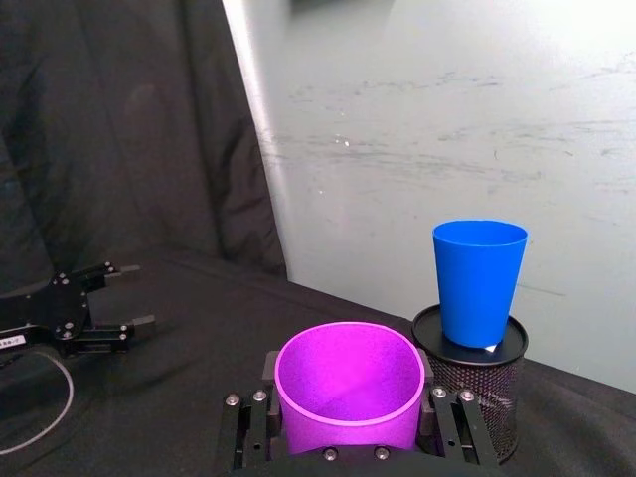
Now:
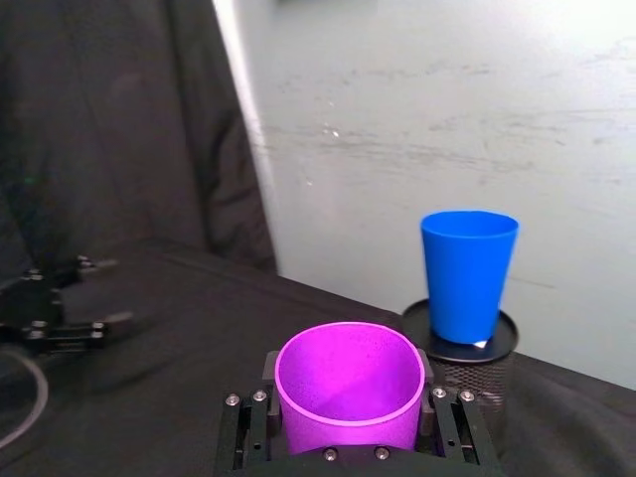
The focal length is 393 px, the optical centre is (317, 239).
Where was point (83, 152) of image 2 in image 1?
[103, 161]
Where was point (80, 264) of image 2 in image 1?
[107, 270]
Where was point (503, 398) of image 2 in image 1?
[512, 401]
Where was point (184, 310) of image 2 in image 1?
[200, 315]
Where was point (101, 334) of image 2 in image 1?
[125, 336]
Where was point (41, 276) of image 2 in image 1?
[67, 281]
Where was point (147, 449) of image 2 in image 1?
[170, 447]
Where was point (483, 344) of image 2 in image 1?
[493, 348]
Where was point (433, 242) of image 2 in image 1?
[445, 251]
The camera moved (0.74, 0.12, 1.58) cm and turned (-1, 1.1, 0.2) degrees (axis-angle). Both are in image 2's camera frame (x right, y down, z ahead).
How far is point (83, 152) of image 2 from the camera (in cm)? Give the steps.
Match in image 1: (103, 161)
Lens distortion: small
With the camera's turn undone = (103, 161) rotated by (1, -1.1, -0.2) degrees = (92, 154)
Disparity in x = 92 - 83 = 9 px, too small to triangulate
Depth by eye ~ 75.7 cm
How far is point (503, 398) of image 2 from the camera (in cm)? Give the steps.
Match in image 1: (512, 401)
Lens distortion: small
With the camera's turn undone = (512, 401) rotated by (1, -1.1, -0.2) degrees = (502, 391)
Disparity in y = 391 - 398 = -7 px, too small to triangulate
Depth by eye ~ 27.9 cm
